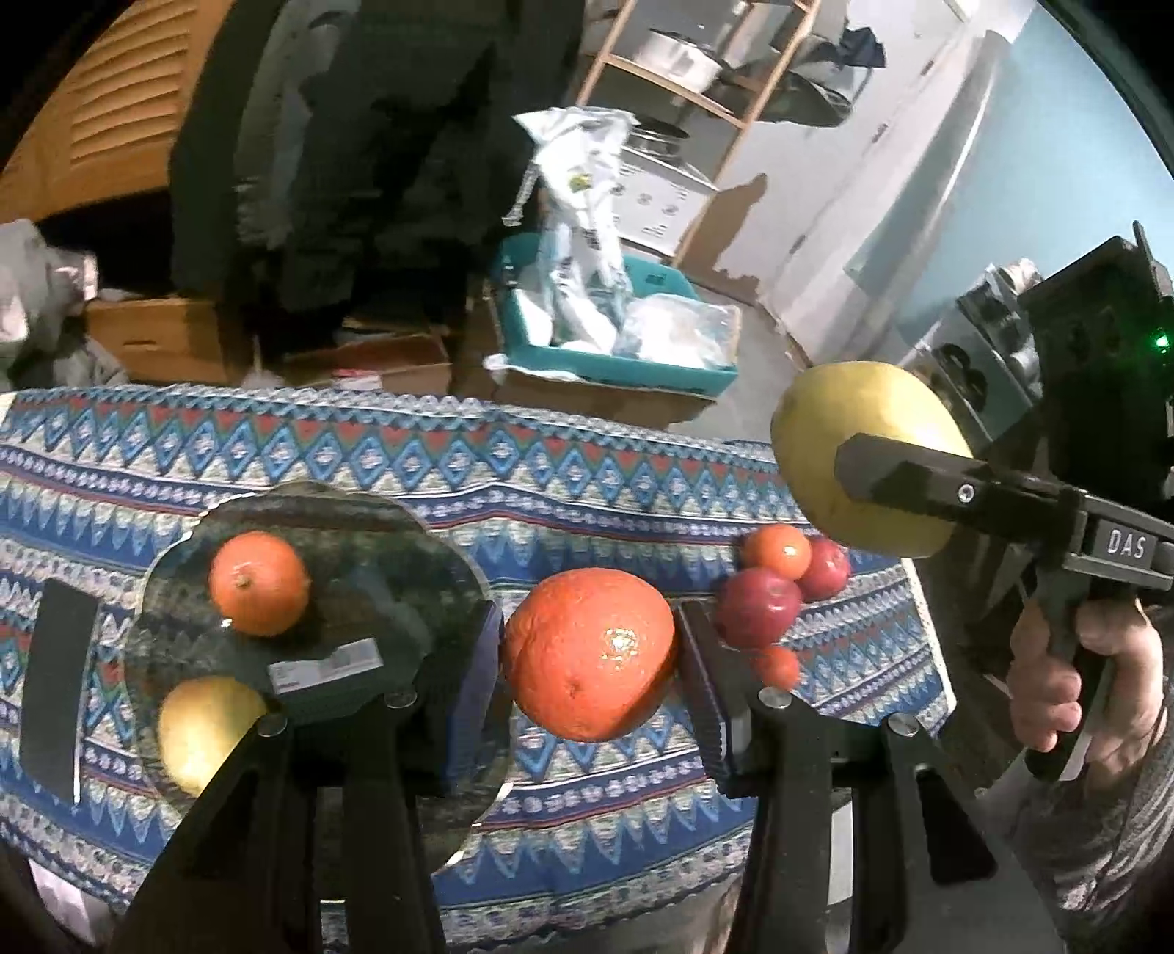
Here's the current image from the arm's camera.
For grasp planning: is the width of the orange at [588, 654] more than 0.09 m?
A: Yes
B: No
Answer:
B
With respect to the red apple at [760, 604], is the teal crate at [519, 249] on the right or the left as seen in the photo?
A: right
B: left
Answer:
B
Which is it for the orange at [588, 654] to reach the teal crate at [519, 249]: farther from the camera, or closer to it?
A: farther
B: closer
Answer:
A
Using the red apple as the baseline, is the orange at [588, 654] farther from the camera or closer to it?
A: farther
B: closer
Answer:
B
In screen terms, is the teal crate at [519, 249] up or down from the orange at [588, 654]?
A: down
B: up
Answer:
B
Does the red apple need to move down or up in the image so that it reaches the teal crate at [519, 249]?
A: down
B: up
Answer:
B
